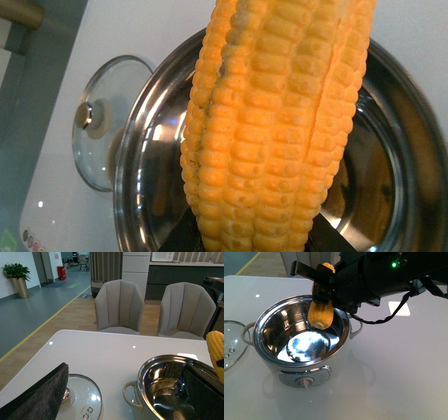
(1) need to line up on the pot @ 147,370, how much each way
Solution: 92 mm right / 209 mm down
(2) depth of the pot @ 147,370
Solution: 396 mm
